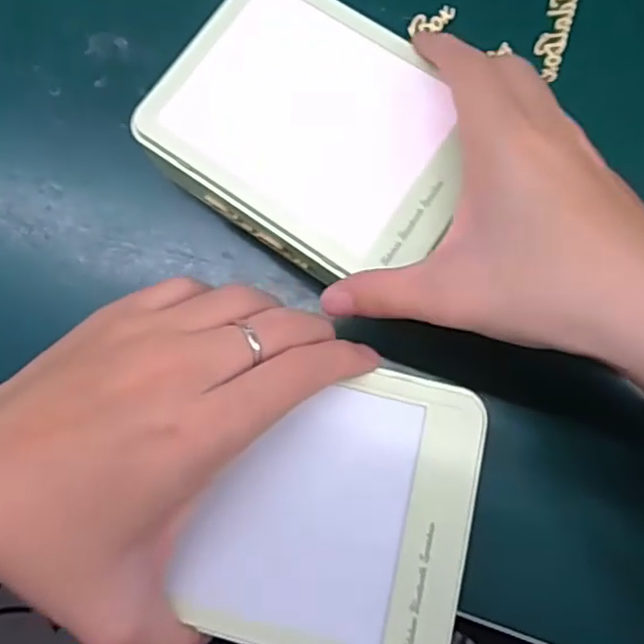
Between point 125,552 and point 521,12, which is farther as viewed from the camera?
point 521,12

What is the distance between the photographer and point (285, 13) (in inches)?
10.41

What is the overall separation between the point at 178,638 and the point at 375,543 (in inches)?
2.92

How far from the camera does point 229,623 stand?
0.230 meters

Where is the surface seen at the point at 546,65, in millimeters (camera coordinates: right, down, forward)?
(116, -133, 313)

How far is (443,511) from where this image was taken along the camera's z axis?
23.9cm

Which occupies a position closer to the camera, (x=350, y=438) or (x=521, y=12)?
(x=350, y=438)

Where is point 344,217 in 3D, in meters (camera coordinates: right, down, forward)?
(0.009, -0.044, 0.255)

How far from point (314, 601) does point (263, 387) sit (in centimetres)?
8.0

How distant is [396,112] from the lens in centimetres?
26.0

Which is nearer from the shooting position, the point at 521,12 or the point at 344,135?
the point at 344,135

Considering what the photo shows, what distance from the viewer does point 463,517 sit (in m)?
0.239

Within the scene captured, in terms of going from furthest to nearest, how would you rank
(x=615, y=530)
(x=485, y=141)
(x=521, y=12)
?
(x=521, y=12) > (x=615, y=530) > (x=485, y=141)

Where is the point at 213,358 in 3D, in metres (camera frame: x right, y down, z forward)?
(-0.037, 0.012, 0.214)

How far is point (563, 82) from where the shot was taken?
0.314 meters

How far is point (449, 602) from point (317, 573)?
46mm

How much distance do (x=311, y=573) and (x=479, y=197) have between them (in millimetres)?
146

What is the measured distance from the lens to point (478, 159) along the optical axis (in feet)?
0.720

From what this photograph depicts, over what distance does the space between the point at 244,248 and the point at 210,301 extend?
0.078 meters

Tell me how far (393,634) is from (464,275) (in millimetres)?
126

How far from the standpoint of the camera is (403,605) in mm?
235

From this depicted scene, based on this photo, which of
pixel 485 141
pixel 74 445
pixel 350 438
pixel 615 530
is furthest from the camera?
pixel 615 530

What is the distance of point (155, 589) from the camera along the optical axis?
0.715 ft
